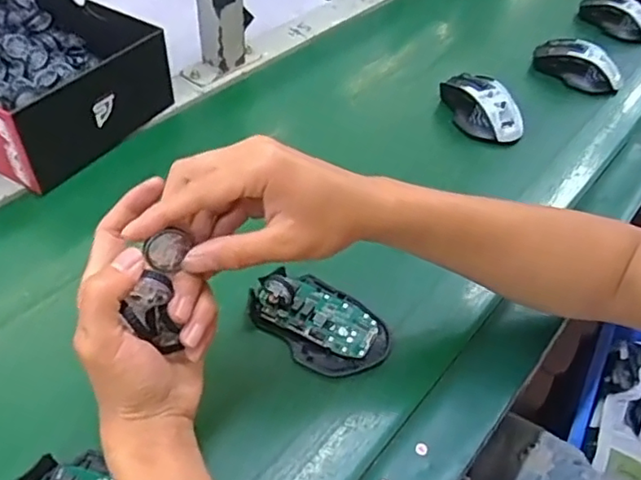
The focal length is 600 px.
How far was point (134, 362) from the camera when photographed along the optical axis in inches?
12.81

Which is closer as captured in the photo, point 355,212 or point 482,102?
point 355,212

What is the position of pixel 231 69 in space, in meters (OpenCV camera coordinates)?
(-0.104, -0.201, 0.716)

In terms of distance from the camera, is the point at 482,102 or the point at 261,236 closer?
the point at 261,236

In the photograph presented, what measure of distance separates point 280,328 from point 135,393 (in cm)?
16.2

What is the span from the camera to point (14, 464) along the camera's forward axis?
0.423m

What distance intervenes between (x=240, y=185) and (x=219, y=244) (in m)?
0.037

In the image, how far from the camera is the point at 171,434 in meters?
0.340

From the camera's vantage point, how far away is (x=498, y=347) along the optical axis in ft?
1.640

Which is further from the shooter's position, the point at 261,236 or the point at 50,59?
the point at 50,59

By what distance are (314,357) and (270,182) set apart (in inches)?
7.01

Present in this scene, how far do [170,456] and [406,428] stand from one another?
171 millimetres

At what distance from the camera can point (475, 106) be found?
26.15 inches

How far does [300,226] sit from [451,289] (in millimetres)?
199

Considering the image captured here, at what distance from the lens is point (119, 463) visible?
0.327 meters

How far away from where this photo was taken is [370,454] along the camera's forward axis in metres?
0.412

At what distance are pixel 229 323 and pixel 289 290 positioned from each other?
0.175 ft

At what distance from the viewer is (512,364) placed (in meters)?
0.483

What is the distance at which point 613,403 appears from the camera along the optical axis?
88.1 centimetres

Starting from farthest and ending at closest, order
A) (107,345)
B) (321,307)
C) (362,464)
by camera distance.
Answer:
(321,307), (362,464), (107,345)

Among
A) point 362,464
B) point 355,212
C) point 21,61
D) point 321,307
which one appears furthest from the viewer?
point 21,61

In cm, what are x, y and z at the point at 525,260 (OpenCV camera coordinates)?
(14.3, 1.4, 41.1)

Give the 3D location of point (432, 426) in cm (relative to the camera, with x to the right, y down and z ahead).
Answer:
(8.1, 13.5, 43.0)
